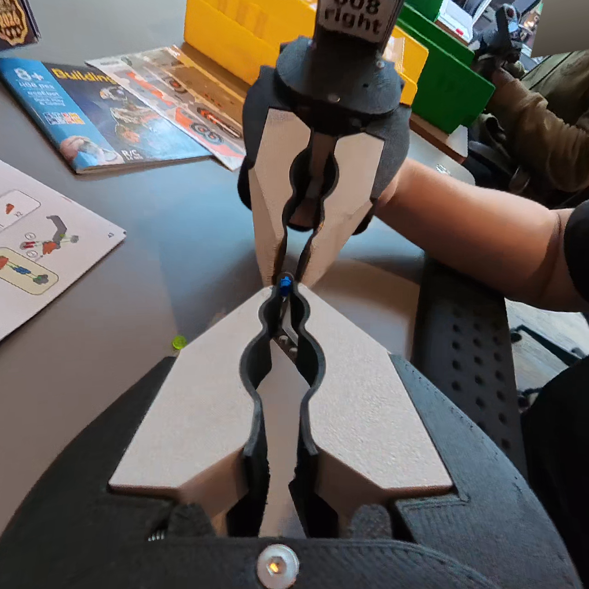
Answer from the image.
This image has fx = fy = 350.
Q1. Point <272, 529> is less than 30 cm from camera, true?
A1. Yes.

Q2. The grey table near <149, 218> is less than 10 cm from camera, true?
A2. No.

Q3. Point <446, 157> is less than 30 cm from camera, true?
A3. No.

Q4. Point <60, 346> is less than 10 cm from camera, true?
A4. No.

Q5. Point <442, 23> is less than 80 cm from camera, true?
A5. No.

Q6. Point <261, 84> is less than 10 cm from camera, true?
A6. No.

